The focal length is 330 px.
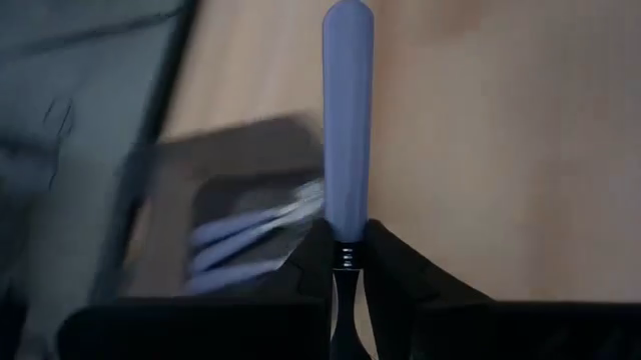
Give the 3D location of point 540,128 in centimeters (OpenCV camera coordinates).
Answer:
(14.7, -3.7, 21.7)

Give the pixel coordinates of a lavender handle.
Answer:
(349, 120)

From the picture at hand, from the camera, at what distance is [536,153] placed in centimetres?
21.4

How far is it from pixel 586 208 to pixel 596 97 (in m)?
0.074

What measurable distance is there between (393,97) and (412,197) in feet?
0.286

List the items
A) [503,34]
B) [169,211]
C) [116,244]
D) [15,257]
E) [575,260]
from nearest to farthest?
[575,260] → [503,34] → [116,244] → [169,211] → [15,257]

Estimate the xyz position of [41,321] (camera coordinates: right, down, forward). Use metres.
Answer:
(-1.468, 0.722, 1.677)

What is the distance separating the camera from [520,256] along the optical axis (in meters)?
0.204

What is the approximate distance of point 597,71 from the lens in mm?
211

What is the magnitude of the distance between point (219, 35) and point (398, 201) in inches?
11.93

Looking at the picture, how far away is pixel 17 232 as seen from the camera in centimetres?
198.0

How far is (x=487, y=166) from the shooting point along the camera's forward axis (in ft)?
0.741

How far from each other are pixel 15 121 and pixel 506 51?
3175 mm

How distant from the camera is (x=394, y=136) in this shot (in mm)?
262

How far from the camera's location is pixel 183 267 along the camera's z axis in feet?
1.030

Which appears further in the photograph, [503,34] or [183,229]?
[183,229]

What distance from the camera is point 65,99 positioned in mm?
2103

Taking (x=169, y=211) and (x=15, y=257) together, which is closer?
(x=169, y=211)
